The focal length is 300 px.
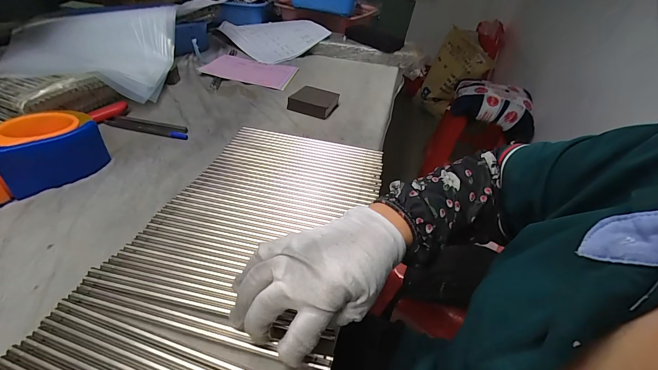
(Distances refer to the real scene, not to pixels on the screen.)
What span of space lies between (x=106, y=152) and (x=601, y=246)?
499mm

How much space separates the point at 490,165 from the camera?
31.0 cm

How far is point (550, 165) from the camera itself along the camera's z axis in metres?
0.264

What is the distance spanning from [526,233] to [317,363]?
19.4 cm

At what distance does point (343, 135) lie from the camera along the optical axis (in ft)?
1.671

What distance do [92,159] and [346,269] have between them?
36.0 cm

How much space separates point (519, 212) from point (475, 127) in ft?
3.929

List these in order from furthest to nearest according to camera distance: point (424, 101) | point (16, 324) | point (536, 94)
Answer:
point (424, 101), point (536, 94), point (16, 324)

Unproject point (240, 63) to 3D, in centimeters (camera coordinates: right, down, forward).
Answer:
(-20.4, -28.1, 70.3)

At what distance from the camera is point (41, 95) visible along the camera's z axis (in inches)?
16.38

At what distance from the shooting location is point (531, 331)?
0.541 feet

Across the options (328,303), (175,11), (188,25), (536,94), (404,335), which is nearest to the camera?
(328,303)

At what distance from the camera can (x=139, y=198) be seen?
1.179ft

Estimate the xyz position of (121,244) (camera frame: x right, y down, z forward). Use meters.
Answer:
(-0.208, 0.060, 0.306)

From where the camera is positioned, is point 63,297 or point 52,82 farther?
point 52,82

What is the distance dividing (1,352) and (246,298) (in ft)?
0.609

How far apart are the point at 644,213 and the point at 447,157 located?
137.9 centimetres

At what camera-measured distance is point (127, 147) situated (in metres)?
0.435

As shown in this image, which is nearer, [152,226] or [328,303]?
[328,303]

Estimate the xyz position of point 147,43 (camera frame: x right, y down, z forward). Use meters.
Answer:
(-0.339, -0.264, 0.570)

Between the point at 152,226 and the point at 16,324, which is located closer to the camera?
the point at 16,324

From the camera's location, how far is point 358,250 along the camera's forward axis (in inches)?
9.47

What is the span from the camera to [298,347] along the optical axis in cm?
21.1
